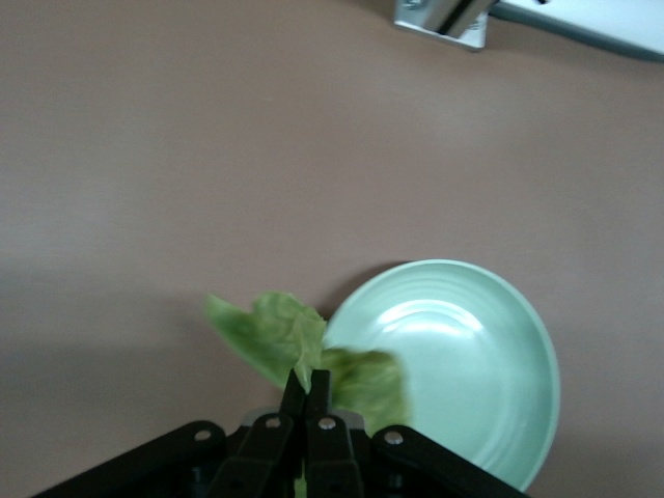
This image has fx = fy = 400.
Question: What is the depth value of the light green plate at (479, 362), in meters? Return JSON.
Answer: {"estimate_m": 0.326}

